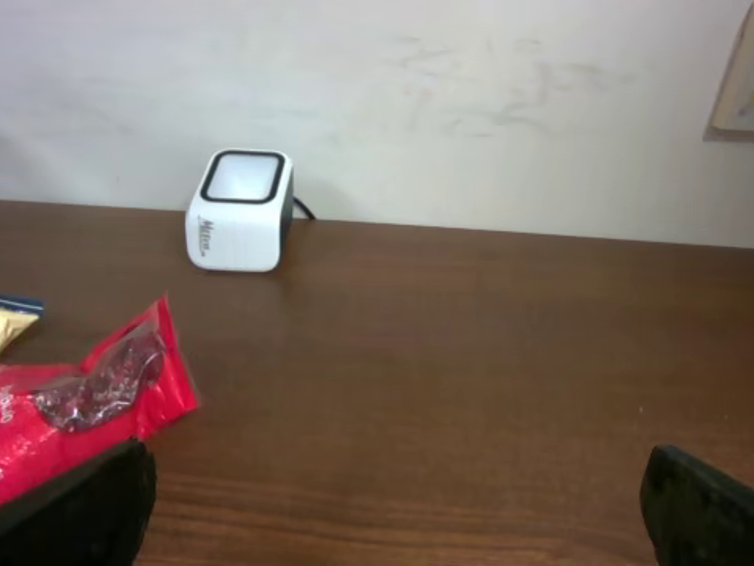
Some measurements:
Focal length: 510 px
For the scanner at (239, 211) to get to the red bag at (40, 417), it must be dragged across the image to the left.
the red bag at (40, 417) is the destination; in depth from the camera, the scanner at (239, 211) goes closer
In this shot, the vertical image direction of the red bag at (40, 417) with respect to the scanner at (239, 211) is down.
